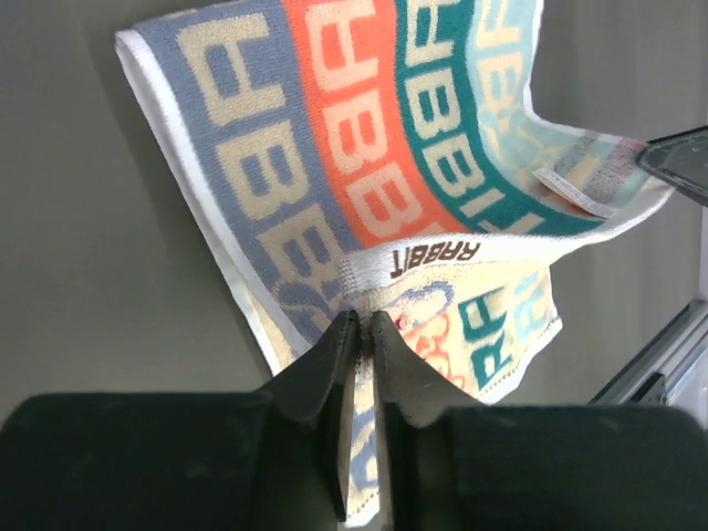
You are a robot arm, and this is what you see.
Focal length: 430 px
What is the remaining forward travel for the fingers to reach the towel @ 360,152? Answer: 10.9 cm or so.
